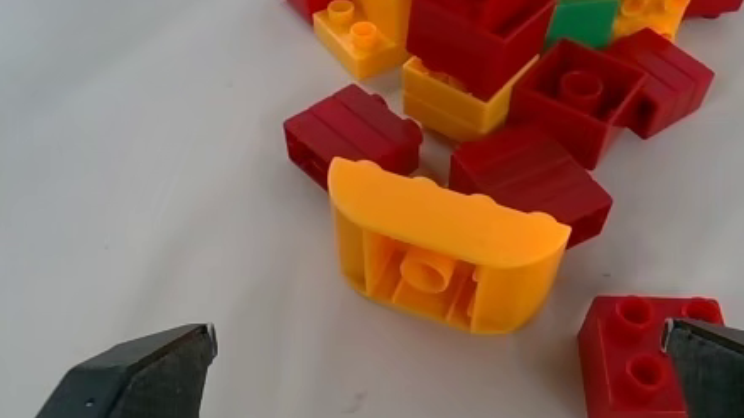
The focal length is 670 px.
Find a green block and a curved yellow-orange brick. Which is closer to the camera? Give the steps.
Green block: pixel (582, 22), depth ≈ 20.8 cm
Curved yellow-orange brick: pixel (442, 251), depth ≈ 14.9 cm
Depths: 14.9 < 20.8
Closer: curved yellow-orange brick
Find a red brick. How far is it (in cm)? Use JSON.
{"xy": [636, 366], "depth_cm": 14.9}
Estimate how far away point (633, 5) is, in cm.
21.2
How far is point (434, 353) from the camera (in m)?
0.168
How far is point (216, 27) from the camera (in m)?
0.245
